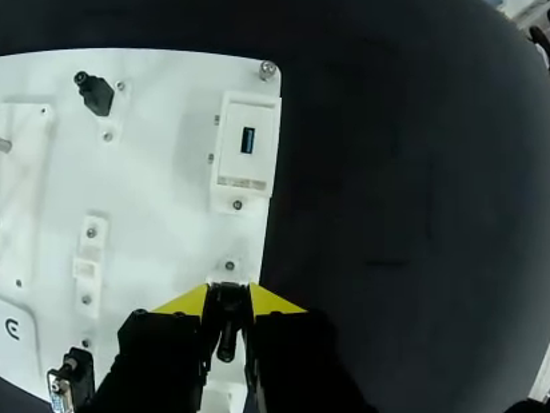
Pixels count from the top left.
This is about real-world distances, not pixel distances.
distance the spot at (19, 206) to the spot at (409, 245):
24.3cm
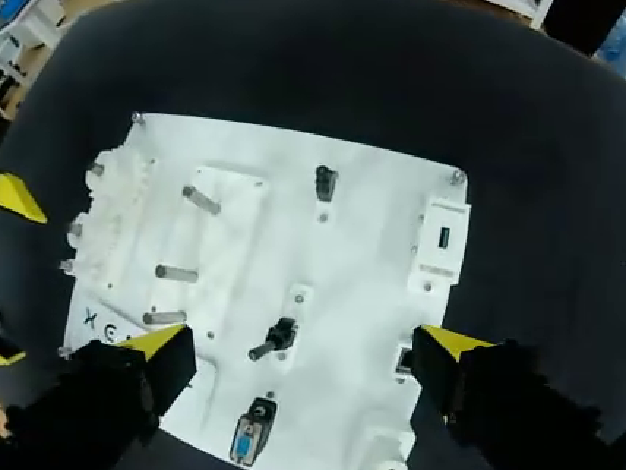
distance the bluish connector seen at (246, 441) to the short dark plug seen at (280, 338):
6.3cm
